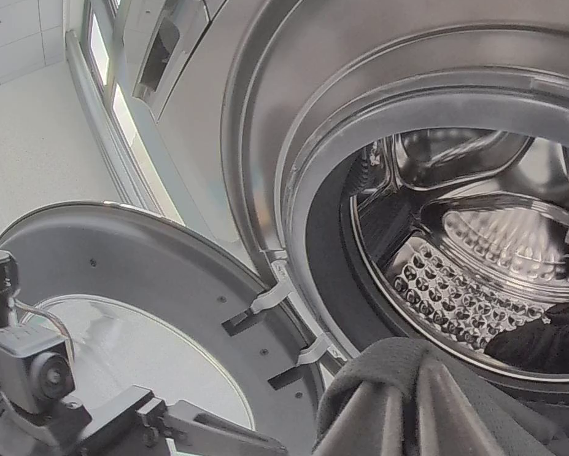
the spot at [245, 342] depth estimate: 31.7 cm.
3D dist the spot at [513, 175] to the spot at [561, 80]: 34.1 cm.
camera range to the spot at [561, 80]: 7.0 cm.
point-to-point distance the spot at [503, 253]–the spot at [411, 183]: 20.2 cm.
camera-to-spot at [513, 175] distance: 34.0 cm.
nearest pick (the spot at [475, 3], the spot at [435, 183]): The spot at [475, 3].
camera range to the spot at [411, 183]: 50.6 cm.
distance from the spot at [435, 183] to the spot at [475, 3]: 42.5 cm.
